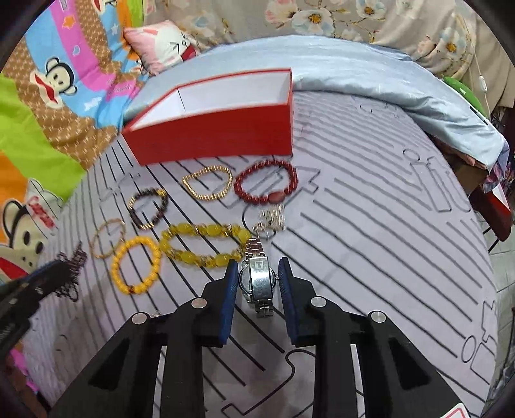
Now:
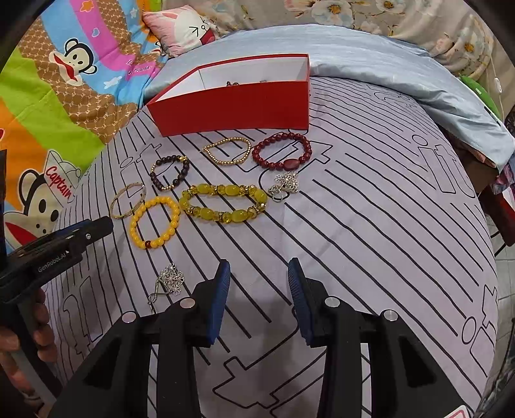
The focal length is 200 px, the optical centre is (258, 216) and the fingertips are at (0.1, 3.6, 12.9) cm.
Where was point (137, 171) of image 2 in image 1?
[116, 205]
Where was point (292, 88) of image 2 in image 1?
[273, 111]
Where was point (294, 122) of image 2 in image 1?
[278, 147]
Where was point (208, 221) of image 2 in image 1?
[191, 266]
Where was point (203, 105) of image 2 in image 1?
[182, 132]
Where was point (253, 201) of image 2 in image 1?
[237, 242]
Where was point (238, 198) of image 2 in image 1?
[221, 239]
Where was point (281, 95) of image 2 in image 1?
[263, 120]
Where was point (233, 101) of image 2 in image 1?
[213, 127]
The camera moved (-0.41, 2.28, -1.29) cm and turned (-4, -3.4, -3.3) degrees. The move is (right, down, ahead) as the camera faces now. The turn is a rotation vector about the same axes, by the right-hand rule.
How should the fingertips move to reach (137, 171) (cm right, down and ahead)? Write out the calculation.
Match in image 1: (116, 205)
Lens distortion: too large to triangulate
Depth by eye: about 24.2 cm
Right of the camera: about -17.3 cm
Down from the camera: about -6.4 cm
Offset = (right, down, depth) - fingertips = (-17.3, -6.4, 24.2) - (0.1, 3.6, 12.9) = (-17.4, -10.0, 11.3) cm
Between the fingers? no
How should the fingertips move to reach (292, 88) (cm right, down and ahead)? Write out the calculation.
Match in image 1: (273, 111)
Lens distortion: too large to triangulate
Depth by eye: about 18.2 cm
Right of the camera: about 3.6 cm
Down from the camera: about -13.9 cm
Offset = (right, down, depth) - fingertips = (3.6, -13.9, 18.2) - (0.1, 3.6, 12.9) = (3.5, -17.5, 5.3) cm
Between the fingers? no
